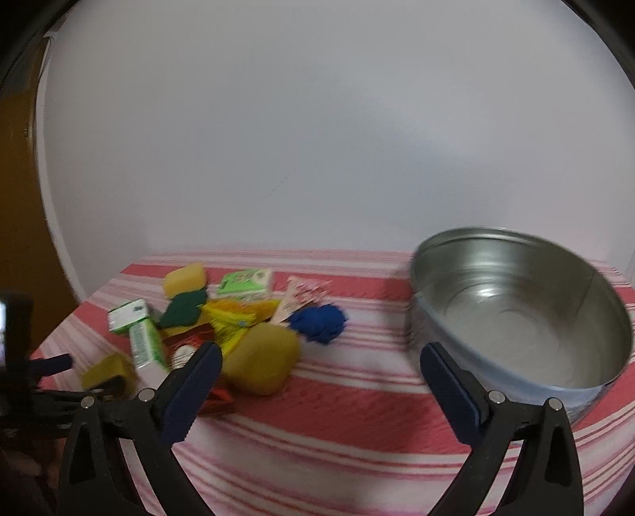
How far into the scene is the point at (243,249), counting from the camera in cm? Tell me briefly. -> Approximately 44.6 cm.
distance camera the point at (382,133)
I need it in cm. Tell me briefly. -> It's roughly 28.9 cm from the lens.
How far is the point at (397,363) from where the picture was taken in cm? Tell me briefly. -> 18.7 cm or so.
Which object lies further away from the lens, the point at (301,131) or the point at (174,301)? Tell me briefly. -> Farther: the point at (301,131)
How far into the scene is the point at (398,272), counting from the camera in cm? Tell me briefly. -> The depth is 31.1 cm.
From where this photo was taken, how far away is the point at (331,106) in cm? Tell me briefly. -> Estimated at 28.6 cm.
